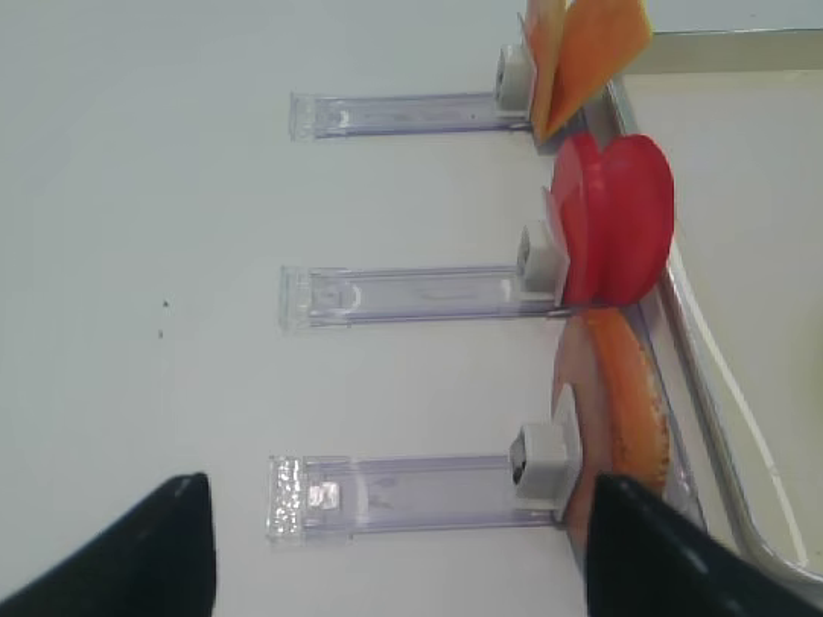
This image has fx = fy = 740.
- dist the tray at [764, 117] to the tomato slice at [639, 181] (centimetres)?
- 19.6 cm
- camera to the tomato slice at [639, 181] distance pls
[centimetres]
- It's roughly 33.3 cm from the lens.
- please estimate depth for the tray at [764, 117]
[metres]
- 0.471 m, roughly.
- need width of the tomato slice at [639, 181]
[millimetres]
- Maybe 27 mm.
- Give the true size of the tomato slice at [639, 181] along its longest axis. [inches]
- My estimate is 3.0 in.
